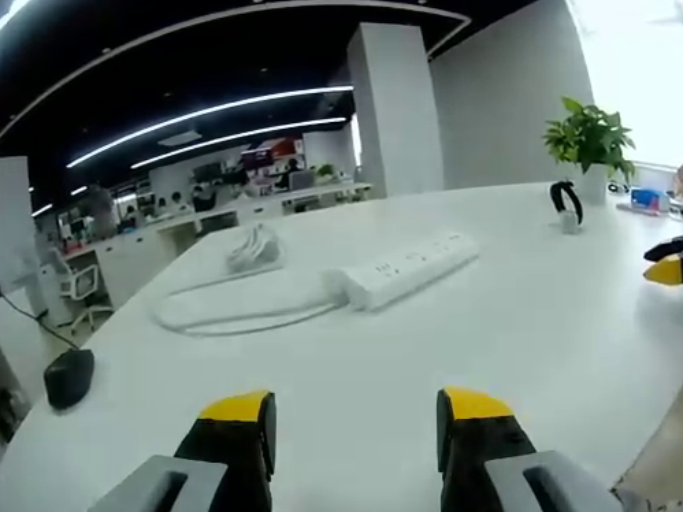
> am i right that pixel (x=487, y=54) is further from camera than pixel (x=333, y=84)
No.
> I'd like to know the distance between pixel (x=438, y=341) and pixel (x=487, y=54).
3.46 metres.
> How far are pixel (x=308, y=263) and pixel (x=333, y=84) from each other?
4.88 metres.
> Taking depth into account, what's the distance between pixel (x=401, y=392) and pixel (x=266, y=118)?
5.83 metres.
